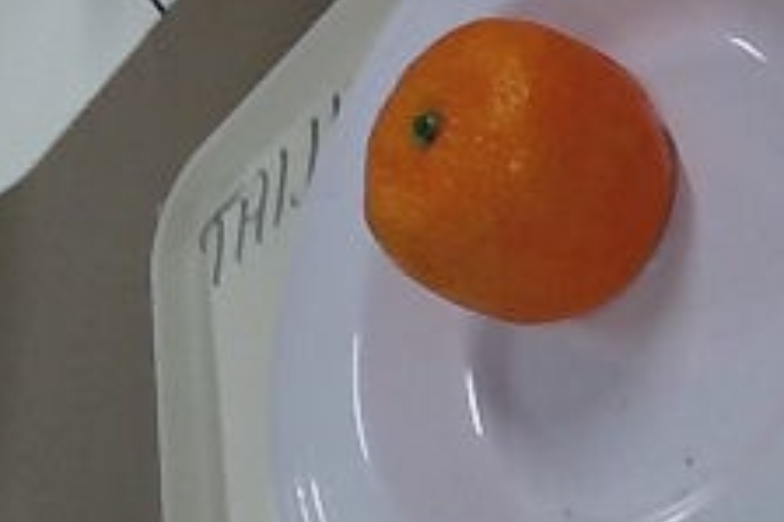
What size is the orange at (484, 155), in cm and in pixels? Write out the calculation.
True size ≈ 7.3 cm
Opposite edges: (382, 104), (655, 240)
Size in the image = √((655 − 382)² + (240 − 104)²) = 305 px
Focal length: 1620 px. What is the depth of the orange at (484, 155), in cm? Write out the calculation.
Depth = focal length × true size ÷ size in the image = 1620 × 7.3 ÷ 305 = 38.8 cm
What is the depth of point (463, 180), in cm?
36.2
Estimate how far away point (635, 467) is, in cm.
37.1
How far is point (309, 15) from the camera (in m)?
0.561
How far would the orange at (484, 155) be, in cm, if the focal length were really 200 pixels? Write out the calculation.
Depth = focal length × true size ÷ size in the image = 200 × 7.3 ÷ 305 = 4.8 cm
